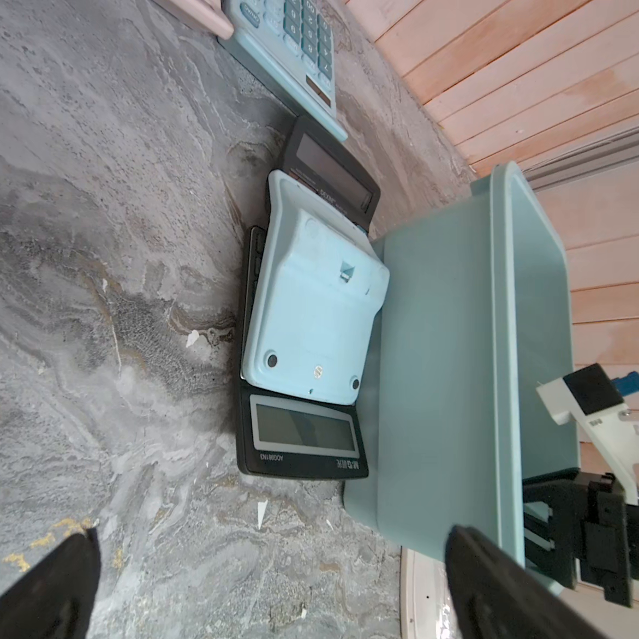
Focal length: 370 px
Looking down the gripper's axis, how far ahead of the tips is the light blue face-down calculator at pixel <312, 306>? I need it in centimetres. 16.8 cm.
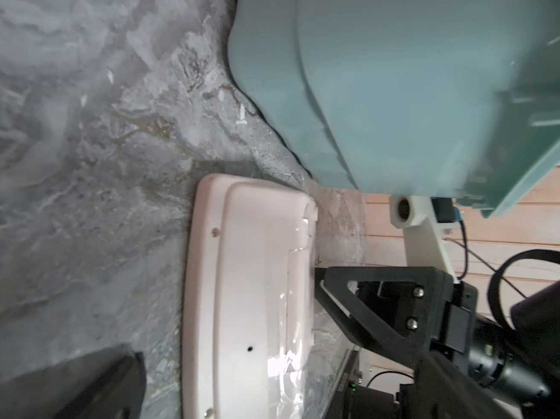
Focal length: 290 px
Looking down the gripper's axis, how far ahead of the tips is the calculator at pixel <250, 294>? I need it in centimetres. 3.9 cm.
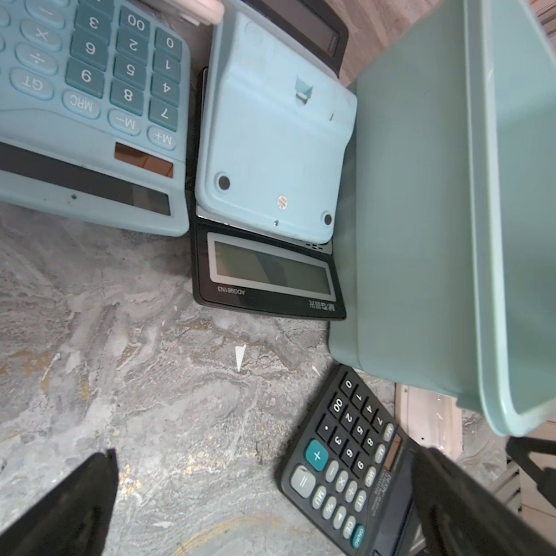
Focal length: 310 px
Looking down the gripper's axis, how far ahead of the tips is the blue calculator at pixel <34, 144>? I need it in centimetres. 9.7 cm.
